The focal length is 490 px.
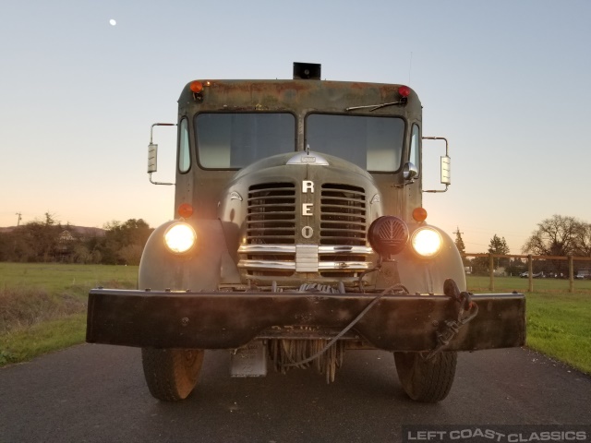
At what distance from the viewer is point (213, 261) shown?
3.71m

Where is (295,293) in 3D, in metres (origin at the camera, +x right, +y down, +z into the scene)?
(0.00, 0.43, 2.95)

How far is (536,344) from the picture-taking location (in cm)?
773

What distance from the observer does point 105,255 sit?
67.8 m

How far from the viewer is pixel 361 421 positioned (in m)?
3.65

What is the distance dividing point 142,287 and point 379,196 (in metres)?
2.14

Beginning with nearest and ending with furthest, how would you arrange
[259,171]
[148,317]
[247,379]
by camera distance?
[148,317]
[259,171]
[247,379]

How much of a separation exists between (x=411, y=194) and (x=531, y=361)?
3028 millimetres

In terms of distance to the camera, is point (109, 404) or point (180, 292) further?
point (109, 404)

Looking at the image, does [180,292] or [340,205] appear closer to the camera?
[180,292]

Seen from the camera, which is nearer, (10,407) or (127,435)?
(127,435)

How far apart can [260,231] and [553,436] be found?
2.54 m

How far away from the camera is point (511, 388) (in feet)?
16.1

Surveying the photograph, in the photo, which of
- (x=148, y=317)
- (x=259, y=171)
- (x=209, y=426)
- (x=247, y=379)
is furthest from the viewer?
(x=247, y=379)

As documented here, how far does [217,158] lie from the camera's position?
543cm

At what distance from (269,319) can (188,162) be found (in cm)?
309

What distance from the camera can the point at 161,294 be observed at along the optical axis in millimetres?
2943

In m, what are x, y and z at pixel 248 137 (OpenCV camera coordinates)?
(-0.51, -0.92, 5.39)

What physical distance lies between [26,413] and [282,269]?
2.31 meters

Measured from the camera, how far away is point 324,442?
3211 millimetres

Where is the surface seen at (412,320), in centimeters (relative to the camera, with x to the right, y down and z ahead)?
(71, 61, 298)

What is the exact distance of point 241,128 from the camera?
17.8ft

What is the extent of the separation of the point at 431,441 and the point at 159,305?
2.01 m
